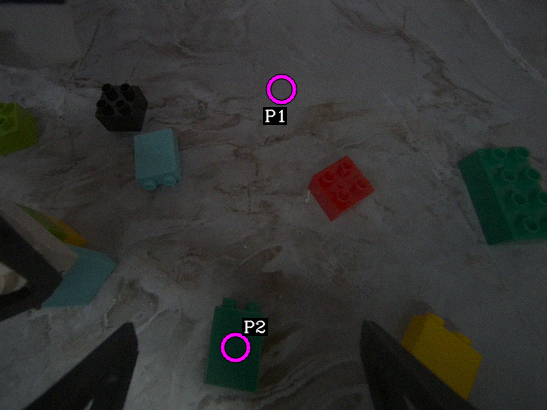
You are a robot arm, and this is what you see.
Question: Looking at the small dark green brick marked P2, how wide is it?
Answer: Roughly 3.1 cm.

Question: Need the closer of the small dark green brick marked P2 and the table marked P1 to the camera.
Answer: The small dark green brick.

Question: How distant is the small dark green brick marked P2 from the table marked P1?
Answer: Roughly 20.3 cm.

